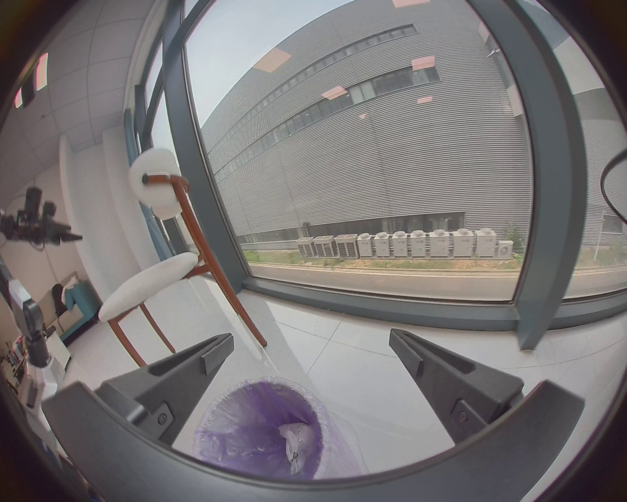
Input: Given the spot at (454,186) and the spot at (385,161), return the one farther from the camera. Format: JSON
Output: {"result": "spot at (385,161)"}
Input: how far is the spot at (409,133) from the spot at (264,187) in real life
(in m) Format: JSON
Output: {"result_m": 0.628}
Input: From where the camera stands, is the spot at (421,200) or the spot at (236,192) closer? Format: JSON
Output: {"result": "spot at (421,200)"}
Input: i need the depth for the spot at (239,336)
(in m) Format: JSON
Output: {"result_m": 0.688}
